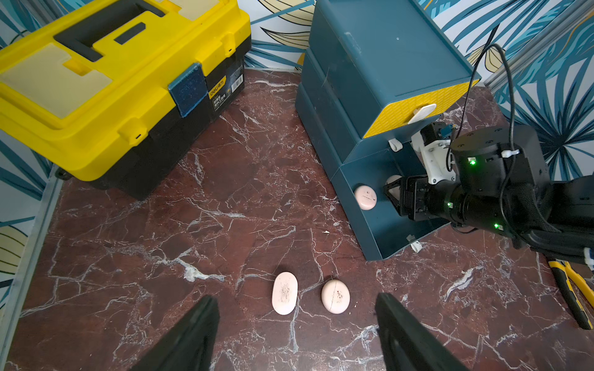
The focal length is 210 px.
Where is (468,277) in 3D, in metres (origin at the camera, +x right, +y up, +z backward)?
(0.358, -0.180, -0.431)

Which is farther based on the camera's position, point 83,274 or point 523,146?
point 83,274

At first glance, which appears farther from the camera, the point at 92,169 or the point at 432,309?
the point at 432,309

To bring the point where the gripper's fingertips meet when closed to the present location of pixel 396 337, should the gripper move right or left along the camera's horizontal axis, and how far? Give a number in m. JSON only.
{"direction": "right", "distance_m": 0.037}

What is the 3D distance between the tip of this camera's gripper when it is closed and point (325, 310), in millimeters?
313

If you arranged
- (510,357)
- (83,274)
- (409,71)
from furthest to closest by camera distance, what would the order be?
(510,357) → (83,274) → (409,71)

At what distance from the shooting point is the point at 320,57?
13.84 inches

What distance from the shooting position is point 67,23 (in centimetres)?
27.2

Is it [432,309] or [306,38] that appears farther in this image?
[306,38]

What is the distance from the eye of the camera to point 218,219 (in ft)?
1.269

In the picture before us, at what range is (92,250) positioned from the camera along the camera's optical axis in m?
0.335

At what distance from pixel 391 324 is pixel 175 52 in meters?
0.363

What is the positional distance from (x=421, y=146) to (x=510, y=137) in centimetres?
13.8

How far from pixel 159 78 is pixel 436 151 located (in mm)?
427

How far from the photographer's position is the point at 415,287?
0.403 metres

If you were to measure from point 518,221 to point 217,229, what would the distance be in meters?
0.427

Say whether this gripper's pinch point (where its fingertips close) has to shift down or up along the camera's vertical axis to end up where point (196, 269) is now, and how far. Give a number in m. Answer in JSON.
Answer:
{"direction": "down", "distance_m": 0.084}

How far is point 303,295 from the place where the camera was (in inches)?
14.37

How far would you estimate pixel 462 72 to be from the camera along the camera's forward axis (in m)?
0.312

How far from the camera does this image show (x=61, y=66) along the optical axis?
24.9 centimetres

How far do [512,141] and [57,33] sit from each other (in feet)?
1.803

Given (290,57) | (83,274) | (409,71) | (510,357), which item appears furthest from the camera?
(290,57)

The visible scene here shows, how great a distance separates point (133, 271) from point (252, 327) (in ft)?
0.689

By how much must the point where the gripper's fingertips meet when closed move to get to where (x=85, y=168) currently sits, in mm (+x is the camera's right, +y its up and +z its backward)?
(-240, 68, -139)

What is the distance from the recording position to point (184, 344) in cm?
6.8

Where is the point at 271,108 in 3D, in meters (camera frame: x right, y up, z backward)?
(-0.061, 0.173, -0.505)

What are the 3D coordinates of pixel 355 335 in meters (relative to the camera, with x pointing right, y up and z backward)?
(0.101, -0.243, -0.356)
